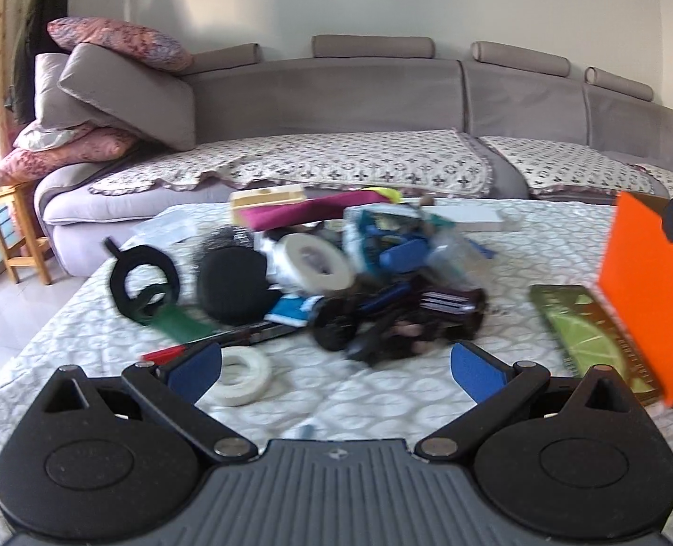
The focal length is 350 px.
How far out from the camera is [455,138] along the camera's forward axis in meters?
0.964

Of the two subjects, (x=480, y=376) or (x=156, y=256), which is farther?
(x=156, y=256)

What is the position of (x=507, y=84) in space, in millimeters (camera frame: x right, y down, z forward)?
(651, -716, 1087)

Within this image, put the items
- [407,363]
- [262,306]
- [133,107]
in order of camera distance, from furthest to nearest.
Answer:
[133,107]
[262,306]
[407,363]

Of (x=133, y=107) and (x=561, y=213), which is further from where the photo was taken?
(x=133, y=107)

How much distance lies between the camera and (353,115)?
1178 millimetres

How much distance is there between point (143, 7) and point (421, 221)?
1573 mm

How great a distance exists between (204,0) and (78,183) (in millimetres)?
873

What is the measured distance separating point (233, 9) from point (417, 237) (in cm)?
133.7

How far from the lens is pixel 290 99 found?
115.6cm

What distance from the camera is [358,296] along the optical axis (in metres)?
0.239

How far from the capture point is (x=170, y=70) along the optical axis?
0.955 metres

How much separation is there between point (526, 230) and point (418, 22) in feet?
3.744

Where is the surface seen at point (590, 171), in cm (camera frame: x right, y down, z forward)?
(67.3, -26.4, 72.8)

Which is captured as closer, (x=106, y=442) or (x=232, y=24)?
(x=106, y=442)

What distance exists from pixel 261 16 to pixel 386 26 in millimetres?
472

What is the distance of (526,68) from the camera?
1.060 m

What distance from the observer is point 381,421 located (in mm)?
165

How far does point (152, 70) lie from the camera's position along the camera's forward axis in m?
0.900

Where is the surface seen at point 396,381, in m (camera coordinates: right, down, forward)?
(0.033, 0.060, 0.186)

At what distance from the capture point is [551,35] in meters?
1.009

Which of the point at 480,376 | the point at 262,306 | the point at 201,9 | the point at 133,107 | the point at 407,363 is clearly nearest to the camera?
the point at 480,376

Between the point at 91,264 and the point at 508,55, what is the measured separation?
1605 mm
